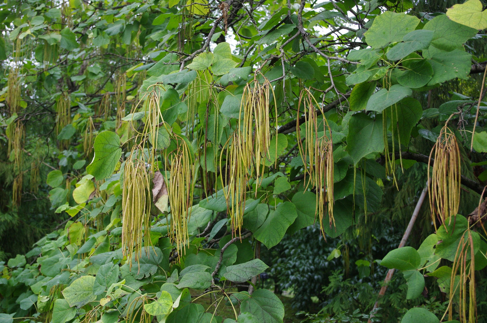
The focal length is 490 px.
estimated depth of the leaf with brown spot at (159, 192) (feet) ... 4.3
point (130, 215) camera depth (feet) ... 3.7
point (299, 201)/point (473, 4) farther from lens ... point (299, 201)
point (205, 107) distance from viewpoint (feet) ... 4.7
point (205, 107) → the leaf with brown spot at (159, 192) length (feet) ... 1.0
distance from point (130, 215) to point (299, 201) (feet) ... 1.8
